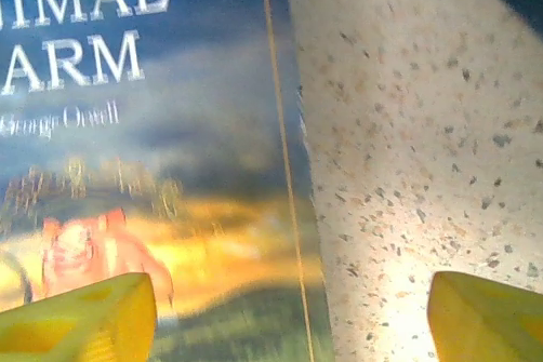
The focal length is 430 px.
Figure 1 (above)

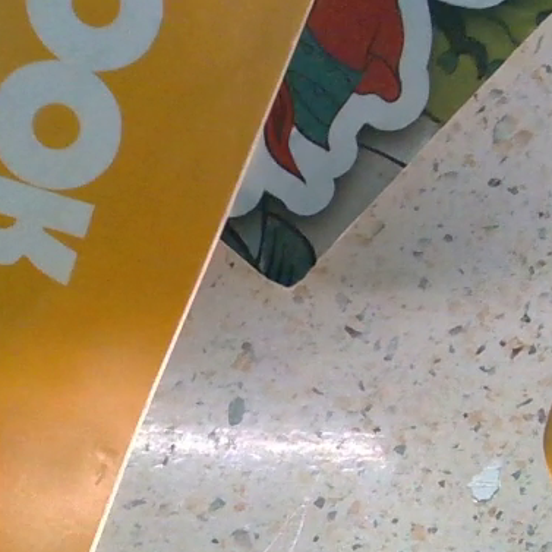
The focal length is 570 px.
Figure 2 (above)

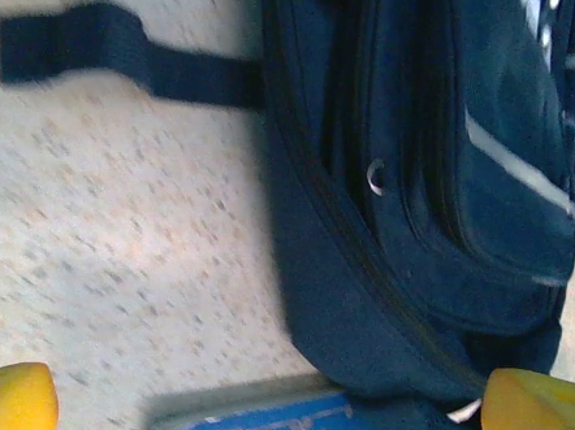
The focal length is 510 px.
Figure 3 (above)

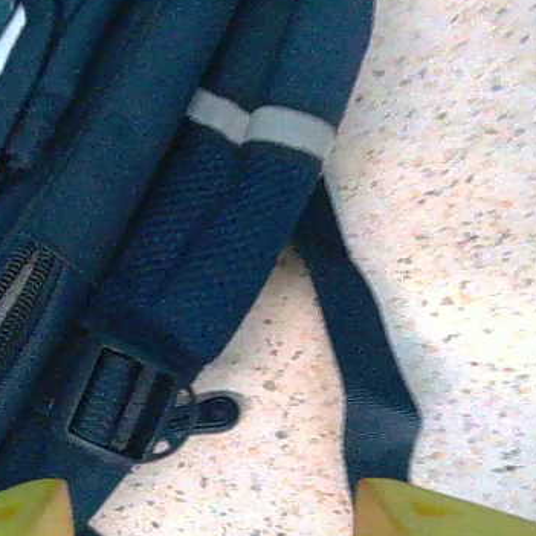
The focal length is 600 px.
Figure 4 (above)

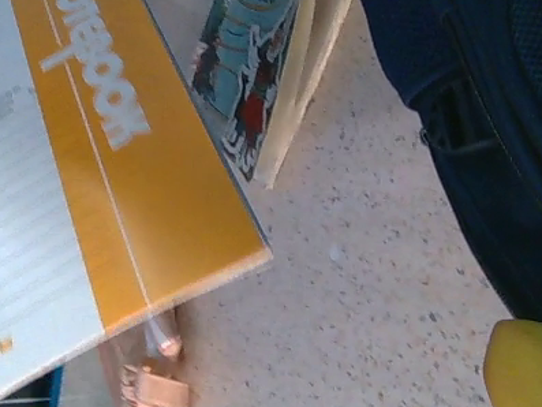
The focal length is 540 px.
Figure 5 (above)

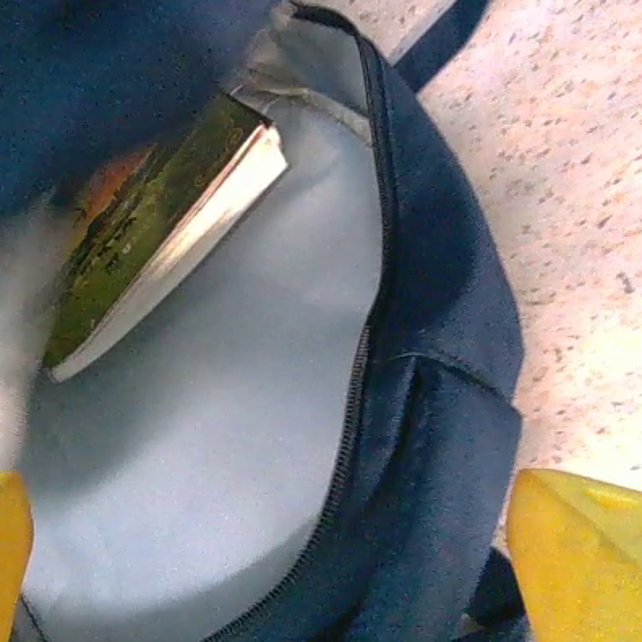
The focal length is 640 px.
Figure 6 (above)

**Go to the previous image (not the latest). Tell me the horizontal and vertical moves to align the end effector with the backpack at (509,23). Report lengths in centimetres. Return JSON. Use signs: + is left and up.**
{"left_cm": -8.1, "up_cm": 3.7}

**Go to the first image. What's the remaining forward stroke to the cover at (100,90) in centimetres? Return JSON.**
{"estimate_cm": 5.2}

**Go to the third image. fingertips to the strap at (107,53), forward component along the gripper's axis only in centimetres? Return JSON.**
{"estimate_cm": 10.3}

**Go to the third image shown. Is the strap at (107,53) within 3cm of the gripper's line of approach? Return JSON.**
{"estimate": false}

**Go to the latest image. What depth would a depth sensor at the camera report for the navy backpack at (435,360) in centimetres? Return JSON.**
{"estimate_cm": 17.1}

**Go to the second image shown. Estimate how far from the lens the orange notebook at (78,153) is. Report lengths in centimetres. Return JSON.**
{"estimate_cm": 8.2}

